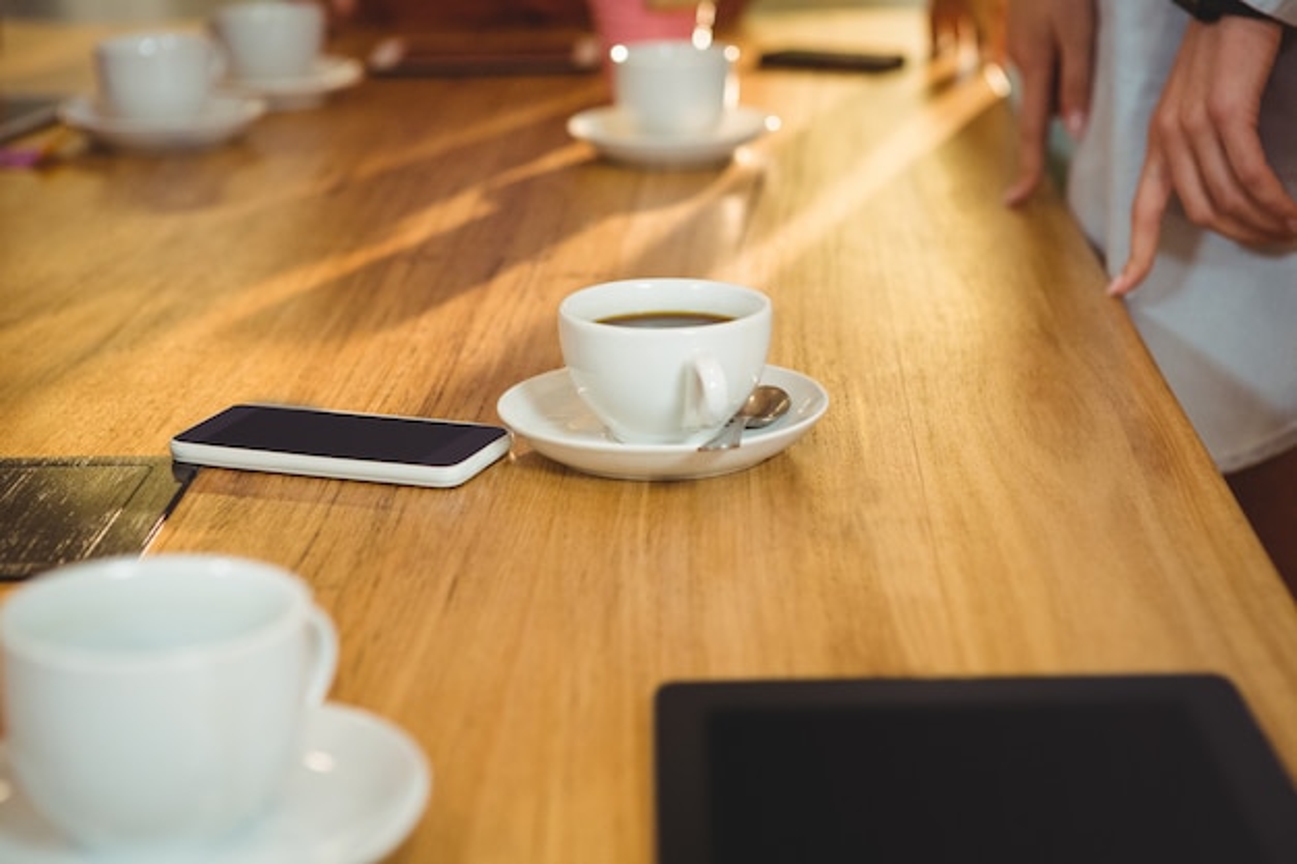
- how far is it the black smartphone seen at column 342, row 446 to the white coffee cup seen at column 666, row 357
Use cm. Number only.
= 15.1
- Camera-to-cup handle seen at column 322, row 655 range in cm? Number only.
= 88.0
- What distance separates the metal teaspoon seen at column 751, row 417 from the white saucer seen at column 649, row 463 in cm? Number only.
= 6.7
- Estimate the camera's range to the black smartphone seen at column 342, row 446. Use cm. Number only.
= 112.5
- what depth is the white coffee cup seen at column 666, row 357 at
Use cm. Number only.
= 108.1
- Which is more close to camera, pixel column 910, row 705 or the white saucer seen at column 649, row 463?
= pixel column 910, row 705
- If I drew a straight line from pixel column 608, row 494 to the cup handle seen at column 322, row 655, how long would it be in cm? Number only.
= 24.1
